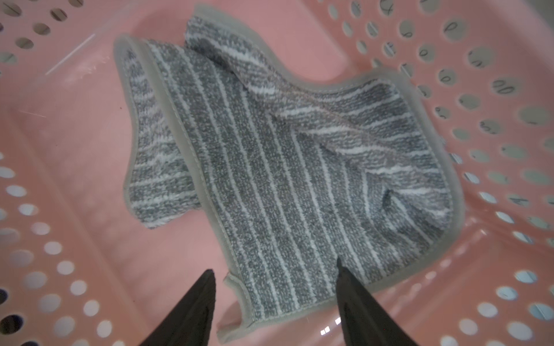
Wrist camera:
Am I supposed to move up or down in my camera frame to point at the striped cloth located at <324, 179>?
up
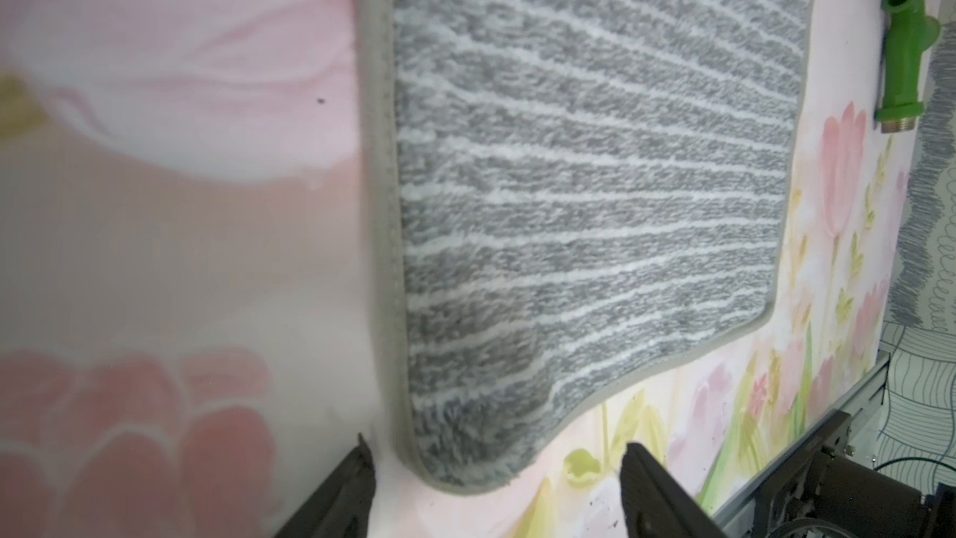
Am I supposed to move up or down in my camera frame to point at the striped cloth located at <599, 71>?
up
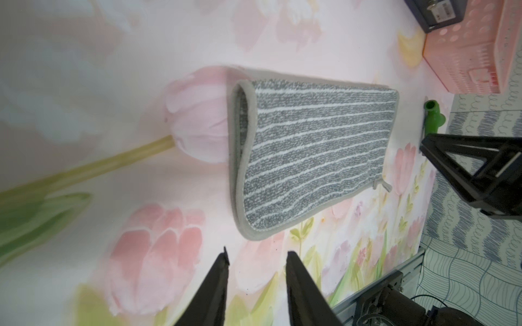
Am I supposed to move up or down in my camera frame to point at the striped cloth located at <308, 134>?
up
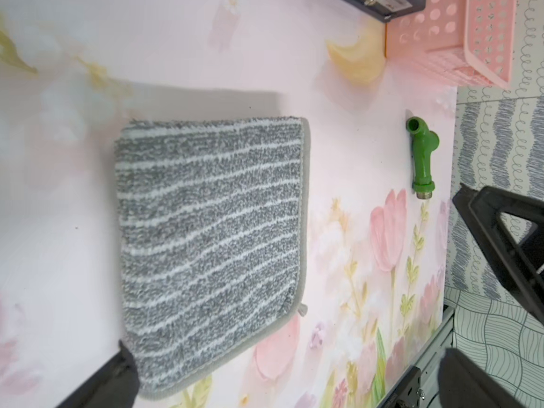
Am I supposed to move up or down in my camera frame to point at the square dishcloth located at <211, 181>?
up
